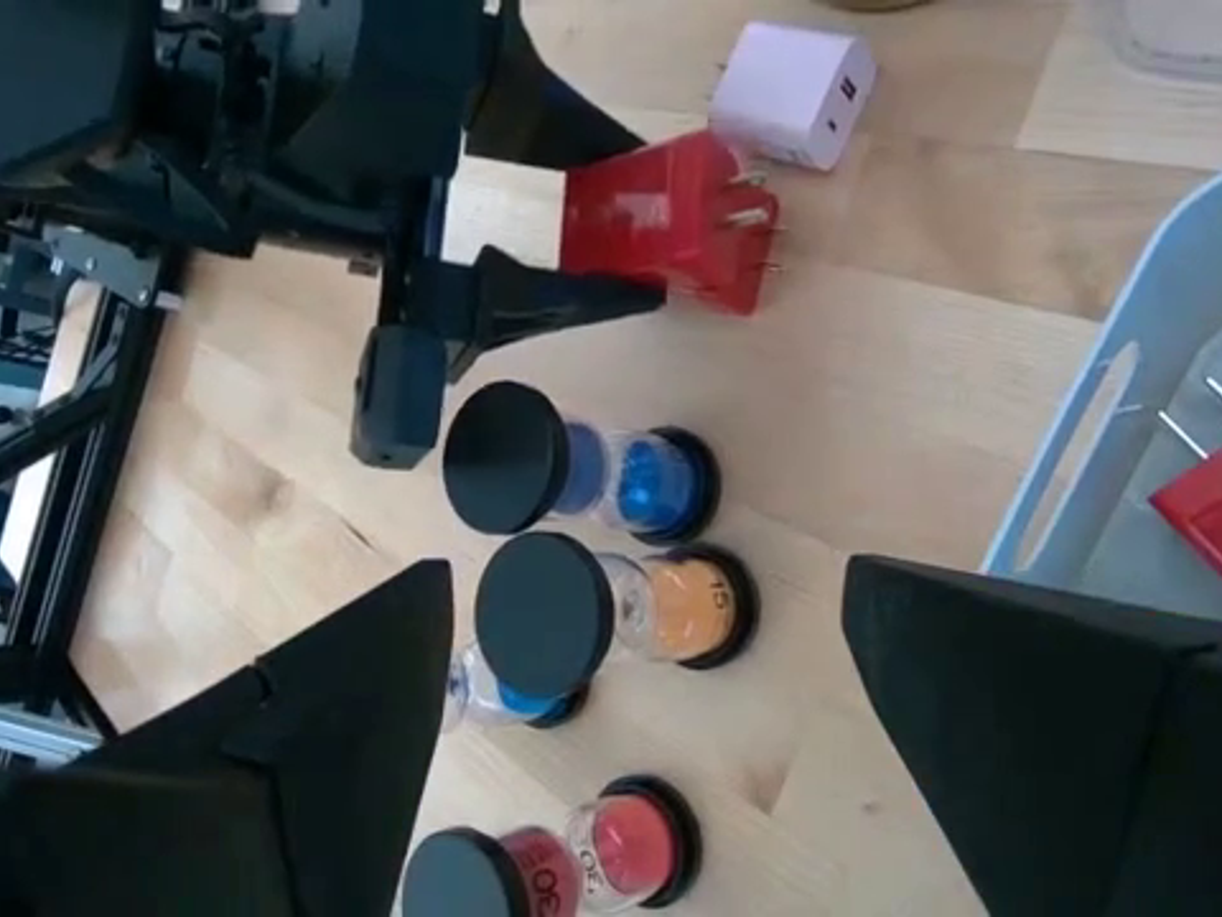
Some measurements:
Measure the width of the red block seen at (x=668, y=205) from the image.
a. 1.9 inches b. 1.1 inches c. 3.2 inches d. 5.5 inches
a. 1.9 inches

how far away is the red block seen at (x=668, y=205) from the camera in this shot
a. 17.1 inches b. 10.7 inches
b. 10.7 inches

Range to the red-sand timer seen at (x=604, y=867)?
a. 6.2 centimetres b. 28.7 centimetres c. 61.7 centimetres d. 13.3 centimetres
b. 28.7 centimetres

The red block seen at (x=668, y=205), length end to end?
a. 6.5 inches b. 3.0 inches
b. 3.0 inches

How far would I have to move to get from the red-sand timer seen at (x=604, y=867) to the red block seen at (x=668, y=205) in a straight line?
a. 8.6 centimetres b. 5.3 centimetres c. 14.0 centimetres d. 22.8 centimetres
d. 22.8 centimetres

